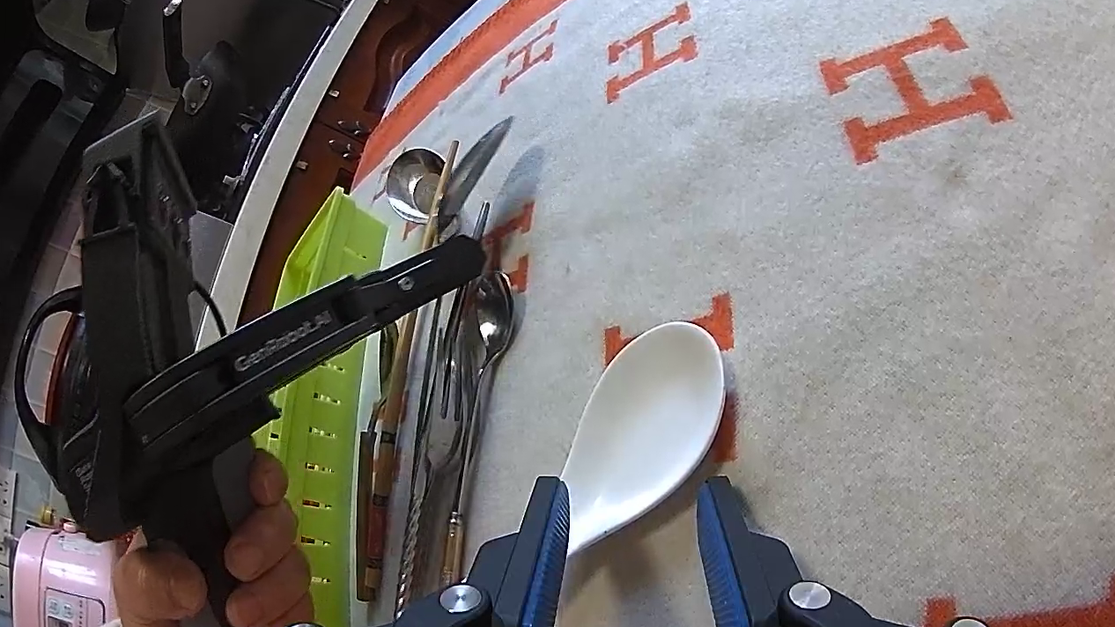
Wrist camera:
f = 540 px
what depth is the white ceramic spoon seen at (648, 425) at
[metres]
Maybe 0.143 m.

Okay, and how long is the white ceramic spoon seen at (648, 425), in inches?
About 2.4 in.

